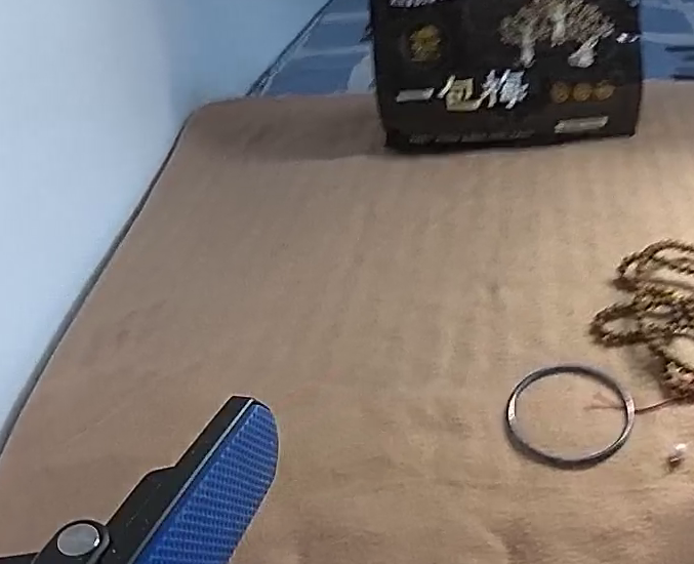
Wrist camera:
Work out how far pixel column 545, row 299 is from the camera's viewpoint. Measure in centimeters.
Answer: approximately 40.4 cm
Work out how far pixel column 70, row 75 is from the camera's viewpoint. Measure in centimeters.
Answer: approximately 49.0 cm
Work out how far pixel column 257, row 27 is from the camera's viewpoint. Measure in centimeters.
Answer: approximately 81.6 cm
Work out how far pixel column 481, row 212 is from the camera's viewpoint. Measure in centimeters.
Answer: approximately 48.5 cm
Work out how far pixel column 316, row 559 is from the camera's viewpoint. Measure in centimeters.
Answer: approximately 30.9 cm
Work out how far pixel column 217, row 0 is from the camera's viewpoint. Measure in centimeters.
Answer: approximately 70.9 cm
